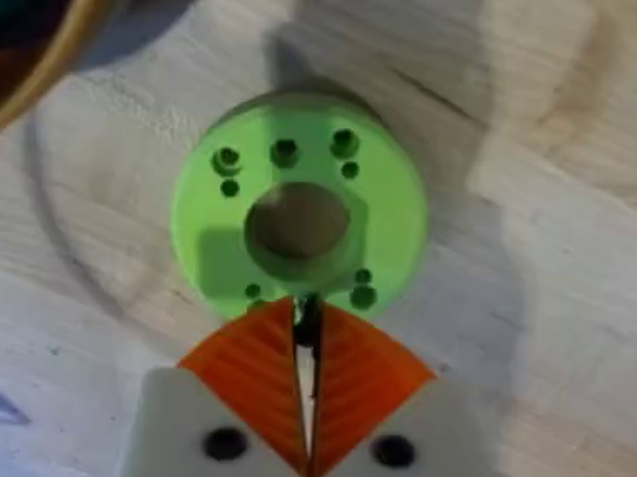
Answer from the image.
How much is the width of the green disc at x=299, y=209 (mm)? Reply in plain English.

Edge to edge, the green disc at x=299, y=209 spans 85 mm.

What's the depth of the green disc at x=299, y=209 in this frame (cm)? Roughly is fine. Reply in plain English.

The green disc at x=299, y=209 has a depth from the camera of 22 cm.

